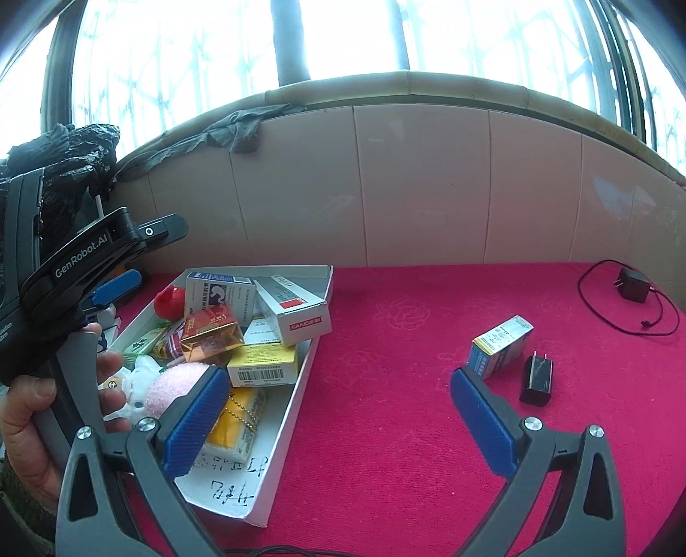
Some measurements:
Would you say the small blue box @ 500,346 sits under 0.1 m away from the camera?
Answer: no
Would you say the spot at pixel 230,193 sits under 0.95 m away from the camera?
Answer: yes
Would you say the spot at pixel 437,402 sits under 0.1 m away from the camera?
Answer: no
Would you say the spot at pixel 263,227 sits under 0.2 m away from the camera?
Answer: no
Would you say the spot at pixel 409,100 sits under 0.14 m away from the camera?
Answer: no
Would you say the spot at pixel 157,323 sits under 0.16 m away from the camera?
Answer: no
